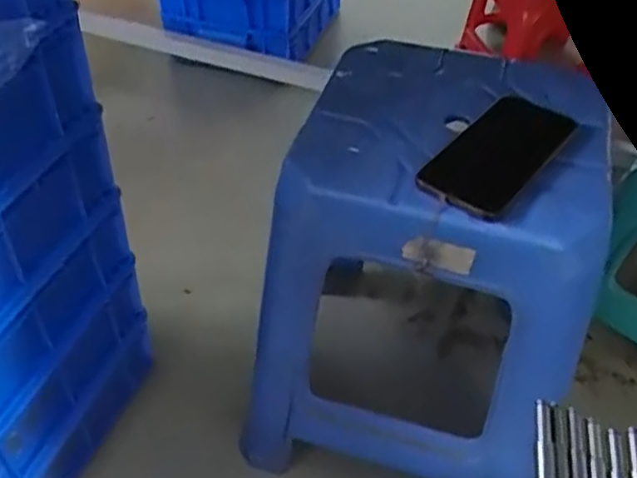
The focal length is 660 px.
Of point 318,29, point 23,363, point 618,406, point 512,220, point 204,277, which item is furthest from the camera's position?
point 318,29

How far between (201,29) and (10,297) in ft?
2.570

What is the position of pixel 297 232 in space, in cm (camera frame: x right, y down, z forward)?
(-1.9, -0.5, 57.3)

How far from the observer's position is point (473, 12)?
4.593 feet

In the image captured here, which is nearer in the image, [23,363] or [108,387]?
[23,363]

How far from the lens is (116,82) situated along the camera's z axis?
1140 mm

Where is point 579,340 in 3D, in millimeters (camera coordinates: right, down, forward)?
(224, 87, 562)

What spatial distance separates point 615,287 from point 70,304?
68.0 cm

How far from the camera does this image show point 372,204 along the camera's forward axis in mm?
513

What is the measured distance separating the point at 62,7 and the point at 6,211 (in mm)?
166

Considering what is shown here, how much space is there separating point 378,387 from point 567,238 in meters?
0.498

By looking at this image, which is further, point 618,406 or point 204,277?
point 204,277

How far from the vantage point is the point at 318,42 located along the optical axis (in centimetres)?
143.1

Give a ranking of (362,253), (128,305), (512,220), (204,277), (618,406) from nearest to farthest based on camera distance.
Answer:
(512,220) < (362,253) < (128,305) < (618,406) < (204,277)

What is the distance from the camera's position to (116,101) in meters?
1.159

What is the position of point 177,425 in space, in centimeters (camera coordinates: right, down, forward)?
(-17.5, 23.2, 81.5)

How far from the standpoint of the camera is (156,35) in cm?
111.6

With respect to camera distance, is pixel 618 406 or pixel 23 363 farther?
pixel 618 406

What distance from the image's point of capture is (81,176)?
1.904 feet

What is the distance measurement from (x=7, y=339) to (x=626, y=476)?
513 mm

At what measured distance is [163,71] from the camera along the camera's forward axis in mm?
1145

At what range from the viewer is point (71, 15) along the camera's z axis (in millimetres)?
523

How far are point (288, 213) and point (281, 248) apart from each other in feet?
0.123
